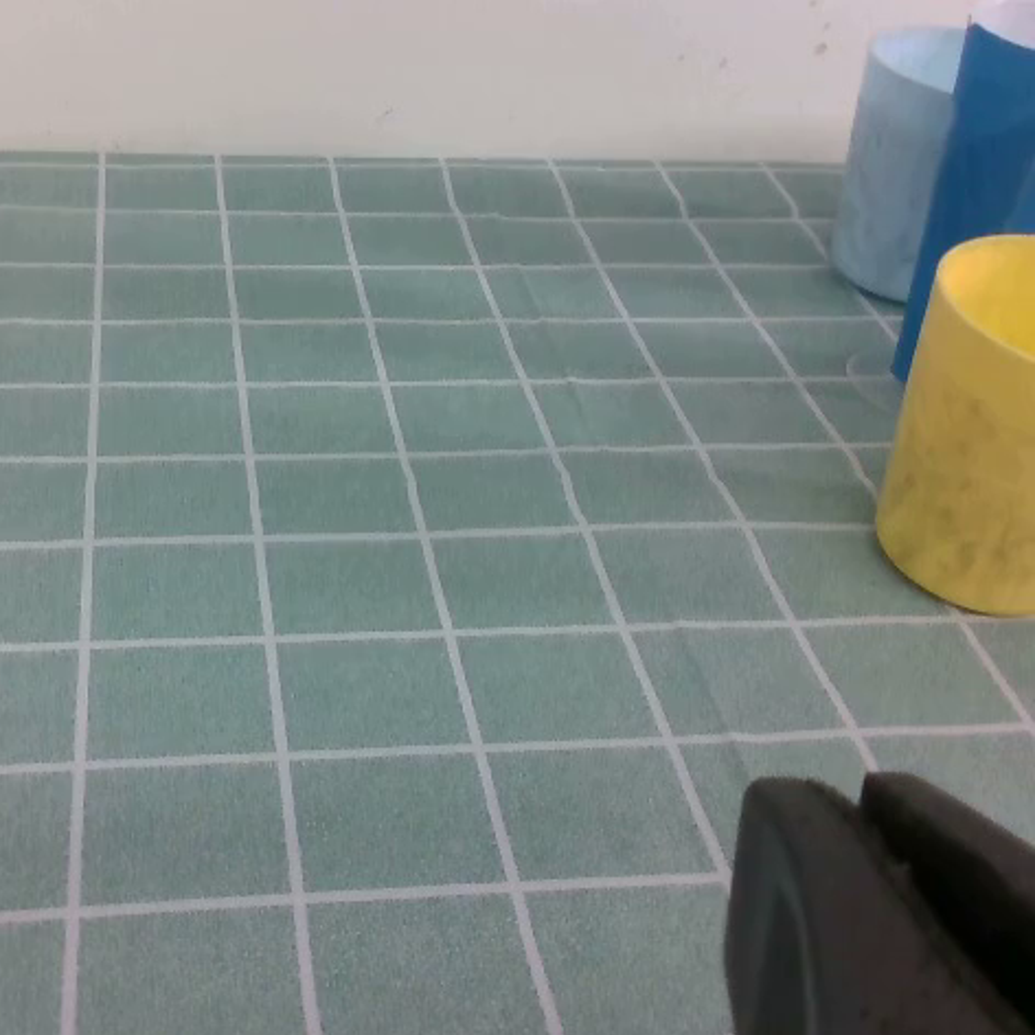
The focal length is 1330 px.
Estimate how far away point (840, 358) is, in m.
0.516
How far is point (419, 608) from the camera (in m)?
0.384
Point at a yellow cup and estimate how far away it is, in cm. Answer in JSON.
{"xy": [965, 457], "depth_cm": 37.3}
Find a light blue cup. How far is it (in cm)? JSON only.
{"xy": [893, 167], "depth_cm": 51.4}
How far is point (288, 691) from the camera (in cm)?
35.3
